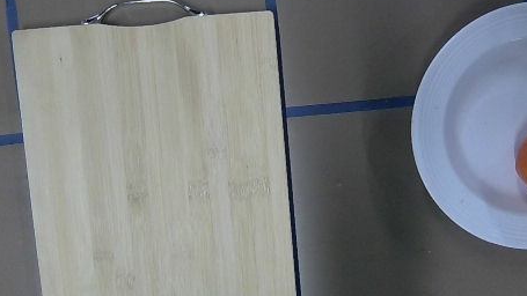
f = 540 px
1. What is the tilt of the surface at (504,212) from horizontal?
25°
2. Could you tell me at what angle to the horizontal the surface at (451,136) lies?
32°
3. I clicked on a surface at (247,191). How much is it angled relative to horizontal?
1°
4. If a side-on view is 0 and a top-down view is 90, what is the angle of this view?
85°
